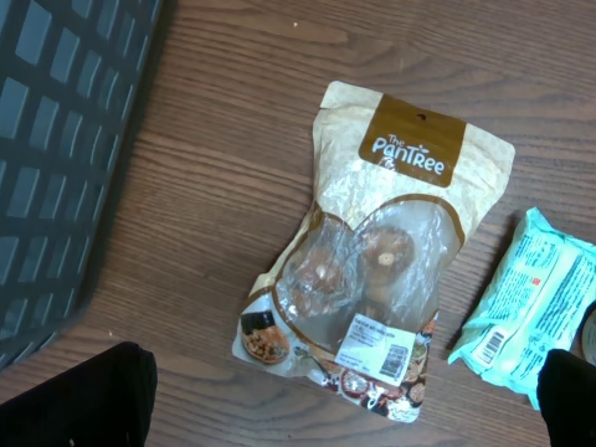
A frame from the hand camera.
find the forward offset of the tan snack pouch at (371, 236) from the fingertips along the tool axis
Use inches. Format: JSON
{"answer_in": 7.1}
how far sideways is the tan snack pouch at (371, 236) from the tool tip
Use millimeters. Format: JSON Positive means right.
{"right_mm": 21}
